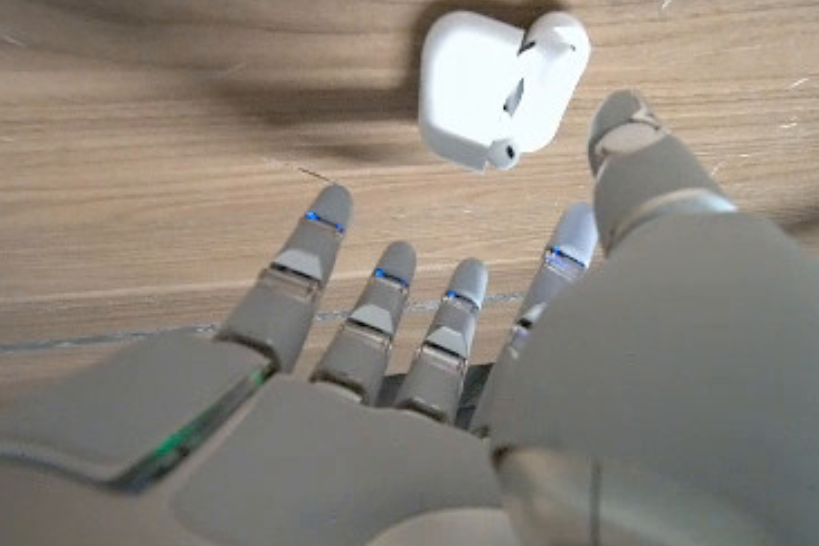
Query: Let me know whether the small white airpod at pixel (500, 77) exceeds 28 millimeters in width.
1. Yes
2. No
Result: 1
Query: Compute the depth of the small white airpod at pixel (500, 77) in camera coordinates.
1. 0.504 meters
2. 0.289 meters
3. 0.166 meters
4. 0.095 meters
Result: 3
